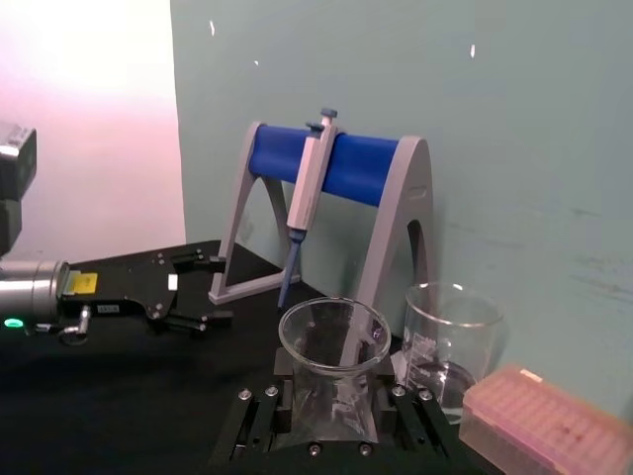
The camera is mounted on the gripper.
Between point <91, 83> and point <111, 288>, what's closest to the camera? Point <111, 288>.
Which of point <205, 276> and point <139, 202> is the camera farther from? Point <139, 202>.
which is nearer, point <42, 190> or point <167, 273> Point <167, 273>.
Tell me if point <204, 65> is nearer to the camera than 69 cm. No.
